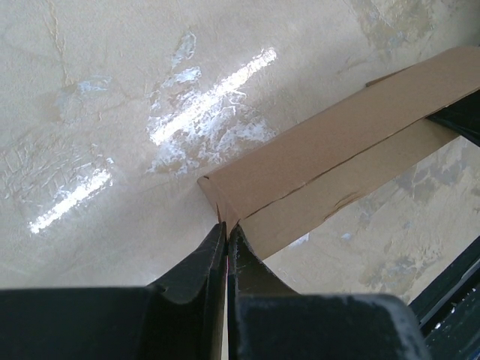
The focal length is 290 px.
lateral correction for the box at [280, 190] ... right
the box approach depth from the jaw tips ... 0.6 cm
